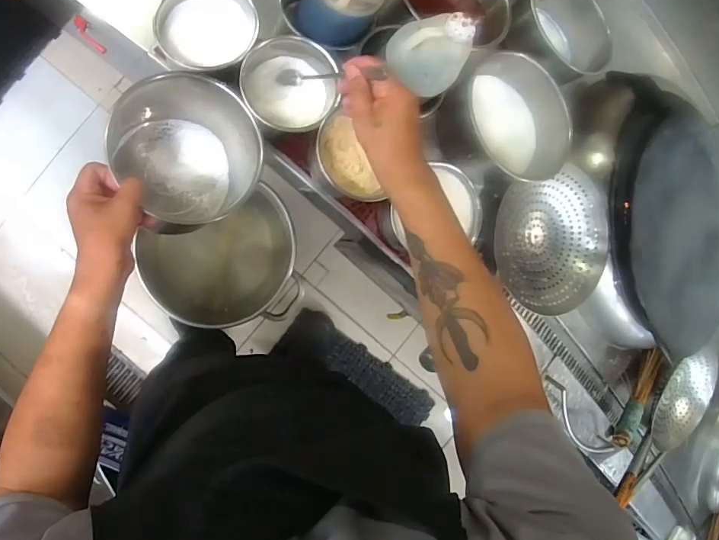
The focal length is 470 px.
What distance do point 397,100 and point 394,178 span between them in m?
0.07

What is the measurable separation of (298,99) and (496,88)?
0.975ft

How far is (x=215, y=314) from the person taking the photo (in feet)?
3.00

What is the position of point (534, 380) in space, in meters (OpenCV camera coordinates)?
(0.173, 0.105, 0.422)

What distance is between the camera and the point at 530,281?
0.78m

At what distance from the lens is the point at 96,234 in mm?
376

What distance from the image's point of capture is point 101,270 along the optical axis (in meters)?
0.37

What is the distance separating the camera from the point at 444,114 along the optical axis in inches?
26.09

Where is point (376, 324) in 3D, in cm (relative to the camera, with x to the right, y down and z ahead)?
(5.7, 17.0, 147.0)

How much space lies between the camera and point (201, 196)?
57.8cm

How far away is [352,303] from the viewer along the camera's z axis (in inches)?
57.34

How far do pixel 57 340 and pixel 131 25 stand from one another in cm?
47.2

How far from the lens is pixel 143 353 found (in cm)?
128.9

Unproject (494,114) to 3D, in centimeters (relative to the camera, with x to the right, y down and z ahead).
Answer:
(20.9, -21.8, 64.4)

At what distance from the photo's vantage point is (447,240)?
1.450 ft
